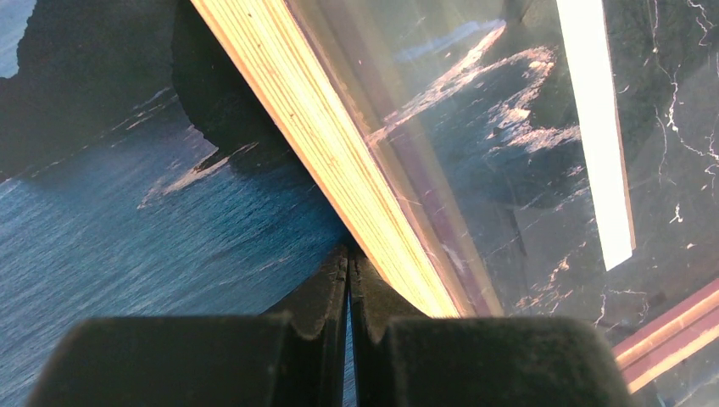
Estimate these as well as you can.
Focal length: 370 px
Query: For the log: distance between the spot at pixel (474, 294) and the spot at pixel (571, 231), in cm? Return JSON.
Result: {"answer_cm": 5.8}
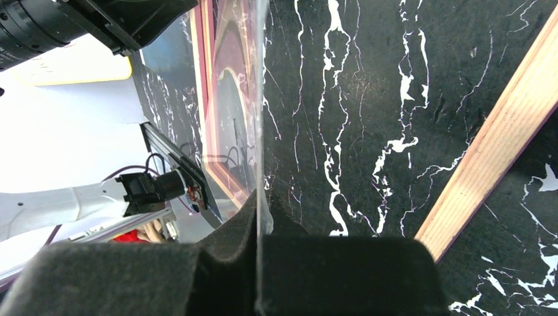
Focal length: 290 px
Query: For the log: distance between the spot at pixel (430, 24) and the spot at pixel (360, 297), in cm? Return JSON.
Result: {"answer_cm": 16.8}
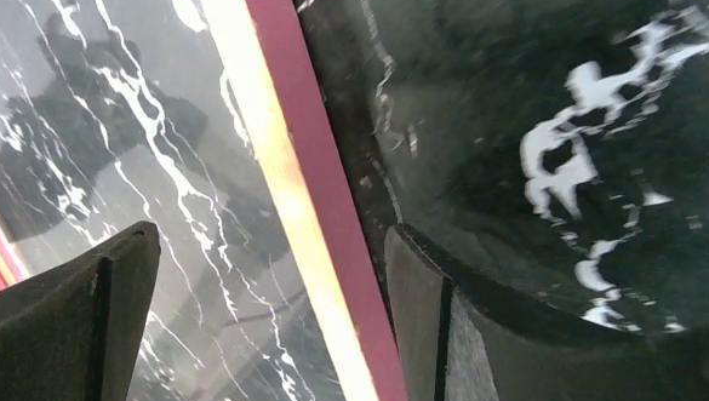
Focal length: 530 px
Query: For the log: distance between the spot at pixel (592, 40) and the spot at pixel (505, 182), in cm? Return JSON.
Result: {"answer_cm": 4.2}
